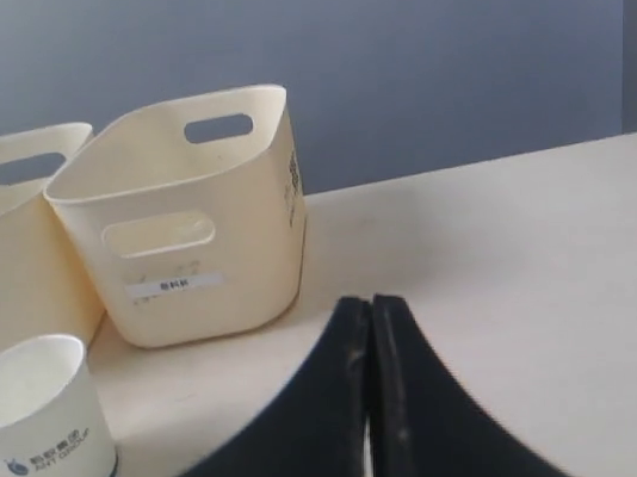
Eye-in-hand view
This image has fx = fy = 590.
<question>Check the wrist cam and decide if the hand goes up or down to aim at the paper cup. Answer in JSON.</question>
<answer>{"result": "down"}</answer>
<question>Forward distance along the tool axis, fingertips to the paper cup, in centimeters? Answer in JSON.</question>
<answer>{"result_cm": 15.5}</answer>
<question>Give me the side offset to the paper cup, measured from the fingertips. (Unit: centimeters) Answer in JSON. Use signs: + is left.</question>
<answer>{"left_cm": 17.3}</answer>
